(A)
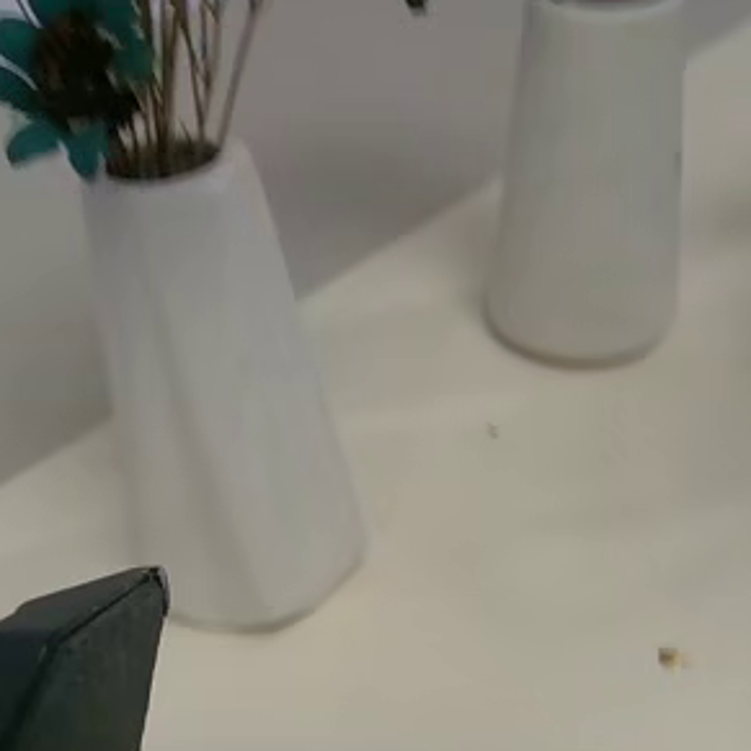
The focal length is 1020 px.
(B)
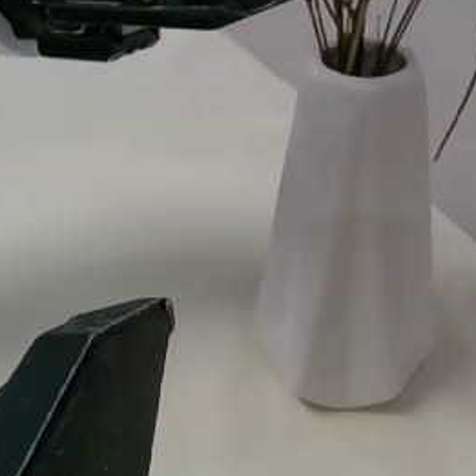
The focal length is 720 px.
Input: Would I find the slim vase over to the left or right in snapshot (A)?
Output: left
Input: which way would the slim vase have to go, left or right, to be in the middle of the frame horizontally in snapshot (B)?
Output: left
